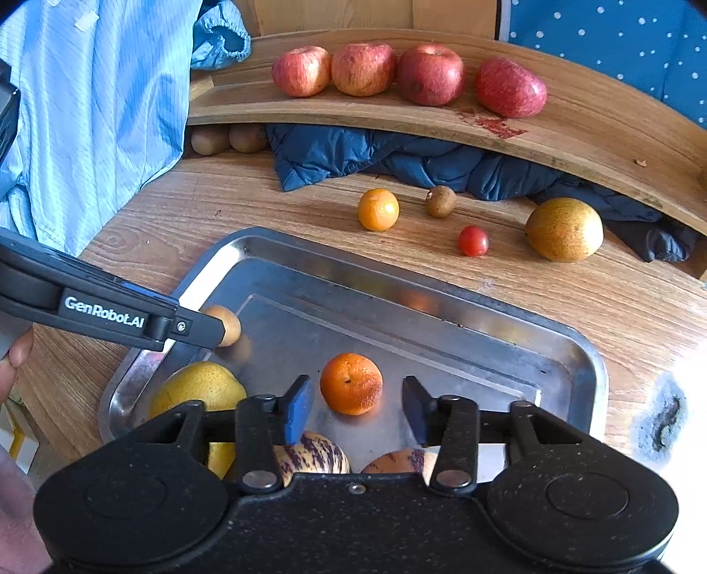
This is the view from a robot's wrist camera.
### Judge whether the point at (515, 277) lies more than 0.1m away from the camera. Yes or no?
Yes

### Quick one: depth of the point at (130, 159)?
Approximately 30.9cm

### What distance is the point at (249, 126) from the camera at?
Approximately 32.8cm

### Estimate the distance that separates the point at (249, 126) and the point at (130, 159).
Approximately 16.1cm

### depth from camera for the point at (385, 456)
Approximately 13.6cm

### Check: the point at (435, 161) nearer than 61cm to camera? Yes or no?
Yes

